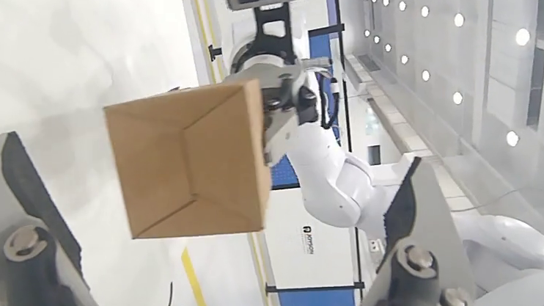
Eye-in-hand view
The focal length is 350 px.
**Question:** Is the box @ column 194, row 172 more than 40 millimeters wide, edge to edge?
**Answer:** Yes.

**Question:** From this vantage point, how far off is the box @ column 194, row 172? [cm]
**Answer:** 19.6 centimeters.

